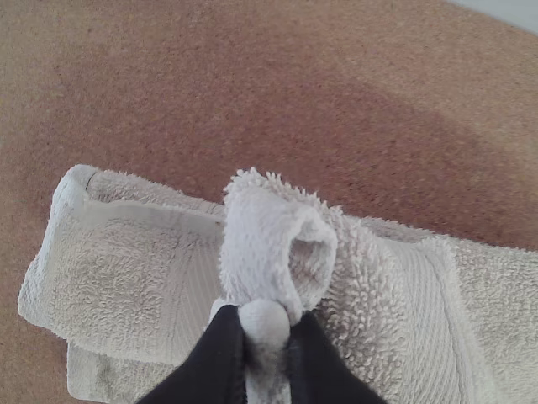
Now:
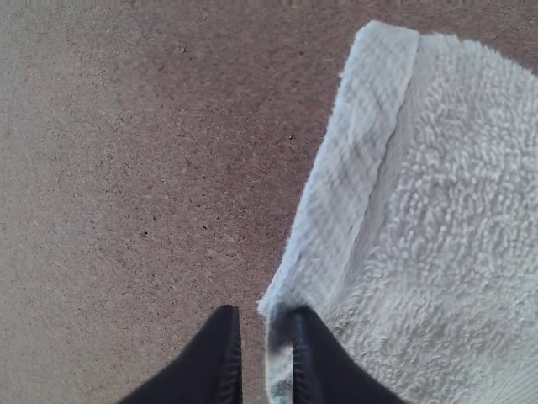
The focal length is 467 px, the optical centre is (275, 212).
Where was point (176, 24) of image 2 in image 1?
out of view
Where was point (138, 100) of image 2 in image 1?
out of view
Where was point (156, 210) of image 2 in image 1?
out of view
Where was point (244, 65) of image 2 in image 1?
[21, 150]
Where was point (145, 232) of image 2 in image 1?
out of view
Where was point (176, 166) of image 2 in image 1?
out of view
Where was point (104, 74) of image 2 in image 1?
out of view
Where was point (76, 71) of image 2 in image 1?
out of view
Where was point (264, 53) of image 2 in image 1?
[31, 142]
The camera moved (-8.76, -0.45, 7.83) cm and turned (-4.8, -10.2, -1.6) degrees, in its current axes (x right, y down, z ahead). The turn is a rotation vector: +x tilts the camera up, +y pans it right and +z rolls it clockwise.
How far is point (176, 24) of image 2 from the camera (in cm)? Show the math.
Match in image 1: out of view, so can't triangulate
Depth by eye: about 16.3 cm
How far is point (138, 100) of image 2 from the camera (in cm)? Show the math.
Match in image 1: out of view, so can't triangulate
Depth by eye: about 16.8 cm
